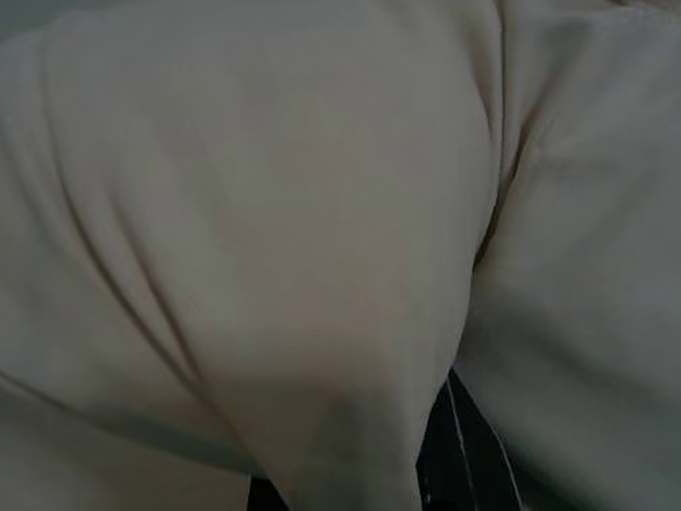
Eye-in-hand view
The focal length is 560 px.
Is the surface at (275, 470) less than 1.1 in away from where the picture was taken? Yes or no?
no
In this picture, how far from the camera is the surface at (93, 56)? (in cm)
roughly 8.8 cm
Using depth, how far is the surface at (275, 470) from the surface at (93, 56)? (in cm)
roughly 7.0 cm
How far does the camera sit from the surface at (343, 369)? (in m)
roughly 0.064 m
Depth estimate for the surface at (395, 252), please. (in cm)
roughly 6.9 cm
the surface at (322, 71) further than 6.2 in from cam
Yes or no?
no
